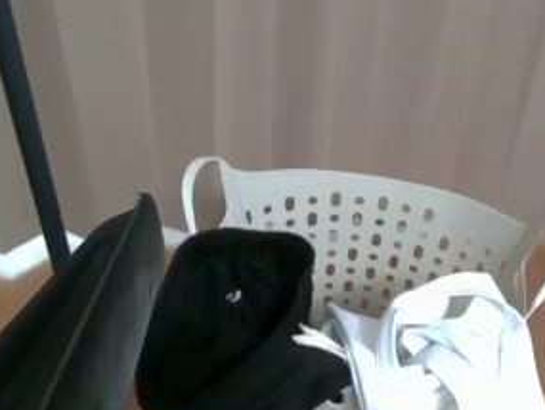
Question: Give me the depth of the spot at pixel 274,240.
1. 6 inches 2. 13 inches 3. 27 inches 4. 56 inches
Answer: 3

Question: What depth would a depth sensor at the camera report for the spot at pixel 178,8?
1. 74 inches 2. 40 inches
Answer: 2

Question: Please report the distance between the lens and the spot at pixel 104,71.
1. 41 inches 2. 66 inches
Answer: 1

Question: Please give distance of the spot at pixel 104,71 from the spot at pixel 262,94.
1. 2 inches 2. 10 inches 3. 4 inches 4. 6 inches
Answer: 2

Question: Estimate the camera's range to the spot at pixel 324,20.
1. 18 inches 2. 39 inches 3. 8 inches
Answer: 2

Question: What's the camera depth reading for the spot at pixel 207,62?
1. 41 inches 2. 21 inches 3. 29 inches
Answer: 1

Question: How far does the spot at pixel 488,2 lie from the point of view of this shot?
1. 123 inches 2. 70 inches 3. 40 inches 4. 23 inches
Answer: 3

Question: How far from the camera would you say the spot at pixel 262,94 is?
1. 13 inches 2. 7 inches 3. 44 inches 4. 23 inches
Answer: 3

